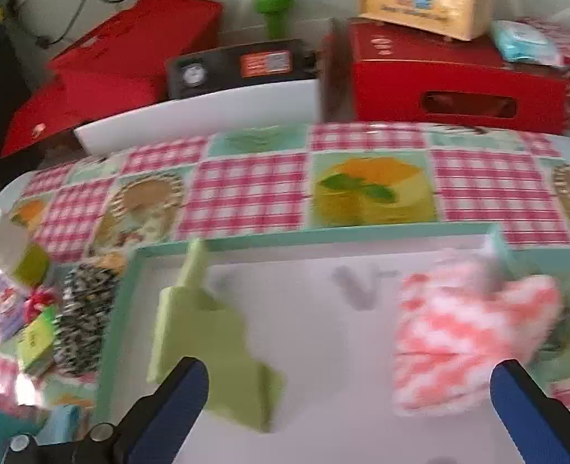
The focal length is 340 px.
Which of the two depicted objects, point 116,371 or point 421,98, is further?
point 421,98

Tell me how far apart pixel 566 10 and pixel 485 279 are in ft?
2.304

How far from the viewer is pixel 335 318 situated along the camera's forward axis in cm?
22.5

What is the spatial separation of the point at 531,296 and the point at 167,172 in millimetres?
366

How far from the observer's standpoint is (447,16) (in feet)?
1.276

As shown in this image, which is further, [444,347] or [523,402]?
[444,347]

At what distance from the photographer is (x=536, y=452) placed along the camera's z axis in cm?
5.5

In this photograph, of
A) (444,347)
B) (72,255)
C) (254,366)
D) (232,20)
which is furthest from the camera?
(232,20)

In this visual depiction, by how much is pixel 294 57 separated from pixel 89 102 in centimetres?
32.9

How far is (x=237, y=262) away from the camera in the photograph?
0.267 meters

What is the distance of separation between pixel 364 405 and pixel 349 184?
193mm

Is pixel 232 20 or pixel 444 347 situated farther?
pixel 232 20

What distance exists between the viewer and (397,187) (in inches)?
11.56

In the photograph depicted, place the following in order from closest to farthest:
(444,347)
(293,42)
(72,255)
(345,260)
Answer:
(444,347) < (345,260) < (72,255) < (293,42)

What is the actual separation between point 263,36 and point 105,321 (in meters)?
0.606

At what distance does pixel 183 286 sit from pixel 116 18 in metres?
0.584

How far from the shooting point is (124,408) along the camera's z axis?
20.6 centimetres

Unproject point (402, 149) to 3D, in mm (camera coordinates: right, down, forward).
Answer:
(117, -86, 324)

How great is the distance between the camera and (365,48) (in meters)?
0.424

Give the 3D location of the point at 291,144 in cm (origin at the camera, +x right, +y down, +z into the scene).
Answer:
(0.5, -9.4, 35.8)

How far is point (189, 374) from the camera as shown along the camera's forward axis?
0.313 ft

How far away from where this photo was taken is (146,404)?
79mm

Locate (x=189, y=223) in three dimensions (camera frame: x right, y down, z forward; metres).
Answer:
(-0.092, -0.009, 0.317)
